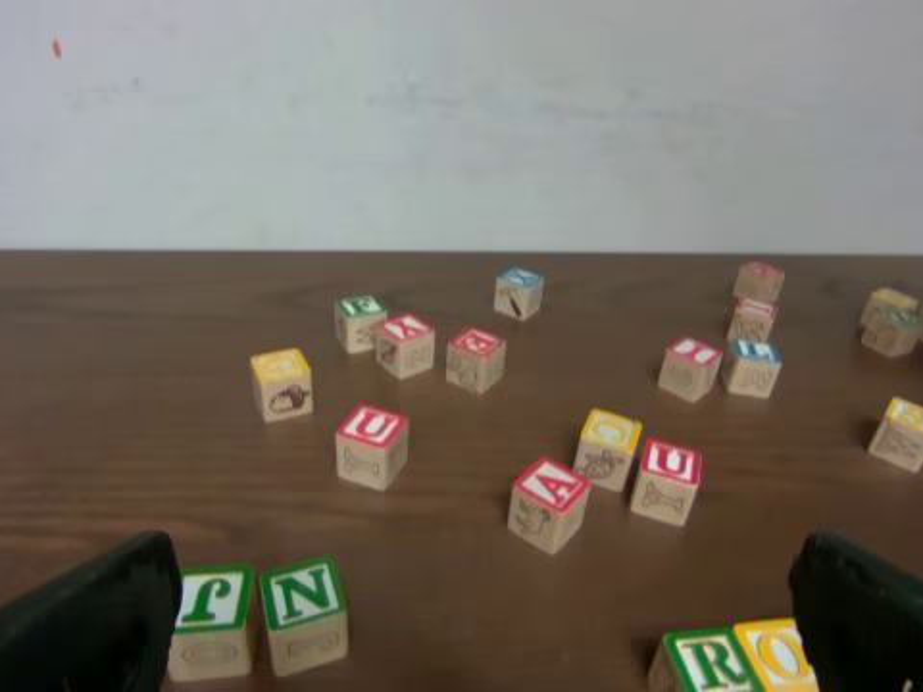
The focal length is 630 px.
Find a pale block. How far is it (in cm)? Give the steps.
Location: (550, 489)
Edge pixels: (528, 540), (566, 469)
Size in the image = √((566 - 528)² + (540 - 469)²) = 81 px
True size ≈ 4.0 cm
Depth = focal length × true size / size in the image = 630 × 4.0 / 81 = 31.1 cm
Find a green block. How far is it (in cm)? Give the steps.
Location: (304, 594)
Edge pixels: (265, 602), (339, 584)
Size in the image = √((339 - 265)² + (602 - 584)²) = 76 px
True size ≈ 2.9 cm
Depth = focal length × true size / size in the image = 630 × 2.9 / 76 = 24.0 cm
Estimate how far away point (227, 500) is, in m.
0.32
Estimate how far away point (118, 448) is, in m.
0.35
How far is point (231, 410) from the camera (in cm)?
38.4
